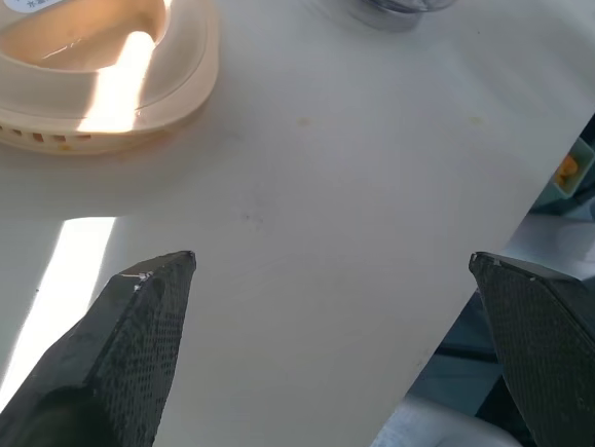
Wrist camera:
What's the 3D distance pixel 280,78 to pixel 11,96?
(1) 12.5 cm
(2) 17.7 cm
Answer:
(1)
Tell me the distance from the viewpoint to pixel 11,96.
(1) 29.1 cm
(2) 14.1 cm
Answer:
(2)
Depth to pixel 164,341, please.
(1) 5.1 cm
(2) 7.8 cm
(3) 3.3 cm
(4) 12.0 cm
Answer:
(2)
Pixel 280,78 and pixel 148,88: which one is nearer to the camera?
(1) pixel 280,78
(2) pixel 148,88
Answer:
(2)
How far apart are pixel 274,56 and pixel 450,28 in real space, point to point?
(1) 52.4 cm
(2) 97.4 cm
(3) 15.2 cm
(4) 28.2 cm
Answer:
(3)
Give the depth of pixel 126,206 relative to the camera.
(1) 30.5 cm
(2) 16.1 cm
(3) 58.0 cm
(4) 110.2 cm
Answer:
(2)
